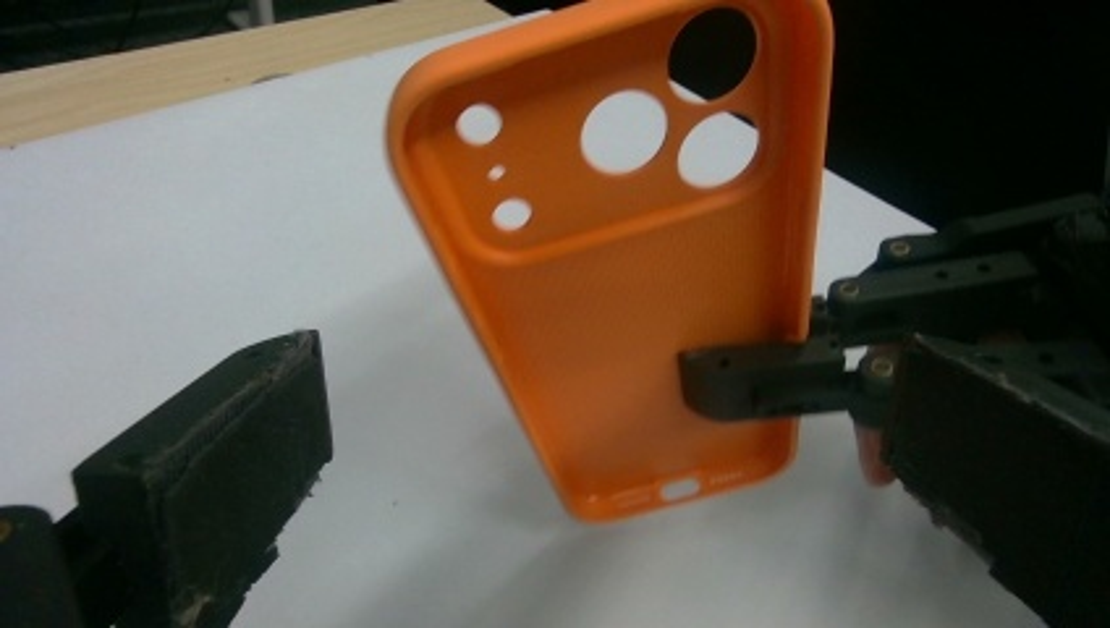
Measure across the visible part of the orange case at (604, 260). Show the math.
True span: about 8.1 cm
Edges: (441, 260), (810, 260)
Span in pixels = 810 - 441 = 369 px
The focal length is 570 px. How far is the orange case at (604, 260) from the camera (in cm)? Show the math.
Depth = focal length * true span / span in pixels = 570 * 8.1 / 369 = 12.5 cm
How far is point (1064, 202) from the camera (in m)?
0.153
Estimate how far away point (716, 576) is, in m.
0.204
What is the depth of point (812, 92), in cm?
10.6
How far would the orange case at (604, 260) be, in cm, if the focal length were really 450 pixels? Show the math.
Depth = focal length * true span / span in pixels = 450 * 8.1 / 369 = 9.9 cm
